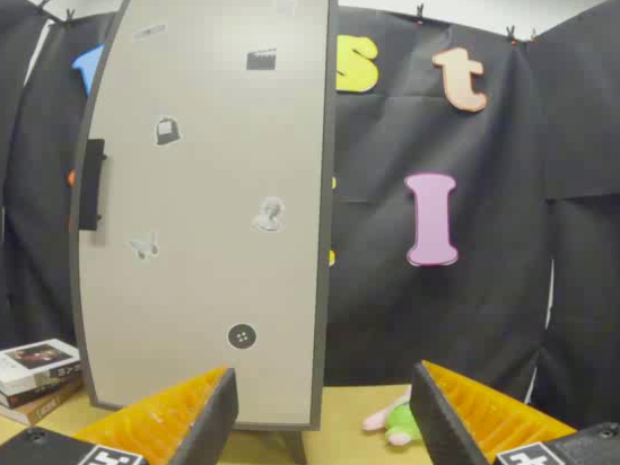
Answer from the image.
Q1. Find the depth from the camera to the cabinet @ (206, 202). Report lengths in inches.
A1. About 19.2 inches.

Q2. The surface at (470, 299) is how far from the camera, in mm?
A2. About 1078 millimeters.

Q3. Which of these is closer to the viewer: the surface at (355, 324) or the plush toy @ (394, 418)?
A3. The plush toy @ (394, 418).

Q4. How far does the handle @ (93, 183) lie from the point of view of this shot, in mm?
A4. About 462 millimeters.

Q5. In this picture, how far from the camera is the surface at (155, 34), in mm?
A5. About 474 millimeters.

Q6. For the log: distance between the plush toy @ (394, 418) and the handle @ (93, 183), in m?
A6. About 0.745 meters.

